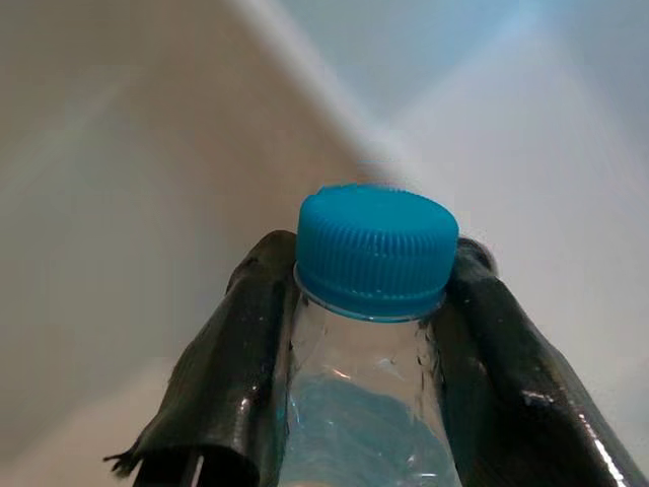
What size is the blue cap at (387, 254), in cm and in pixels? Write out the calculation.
Real size ≈ 2.7 cm
Opposite edges: (297, 239), (451, 265)
Size in the image = √((451 − 297)² + (265 − 239)²) = 156 px
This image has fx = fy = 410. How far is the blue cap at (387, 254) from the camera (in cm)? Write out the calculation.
Distance = focal length × real size / size in the image = 410 × 2.7 / 156 = 7.1 cm
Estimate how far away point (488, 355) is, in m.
0.061
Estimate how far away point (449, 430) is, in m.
0.074
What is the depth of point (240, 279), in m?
0.070
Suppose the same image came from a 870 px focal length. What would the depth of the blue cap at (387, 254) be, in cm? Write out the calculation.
Distance = focal length × real size / size in the image = 870 × 2.7 / 156 = 15.1 cm
